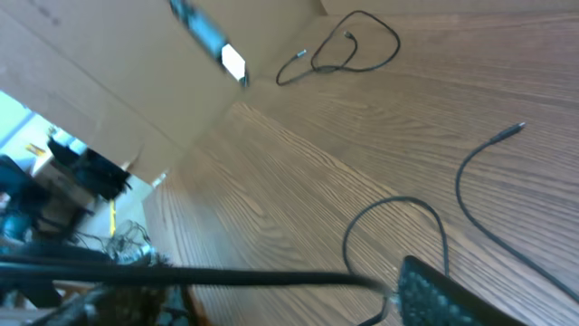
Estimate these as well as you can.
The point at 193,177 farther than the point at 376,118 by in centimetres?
25.7 cm
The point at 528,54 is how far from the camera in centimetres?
42.8 cm
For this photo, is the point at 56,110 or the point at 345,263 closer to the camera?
the point at 345,263
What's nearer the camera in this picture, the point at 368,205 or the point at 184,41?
the point at 368,205
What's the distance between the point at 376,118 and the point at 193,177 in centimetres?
50.2 cm
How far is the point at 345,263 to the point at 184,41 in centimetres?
70.3 cm
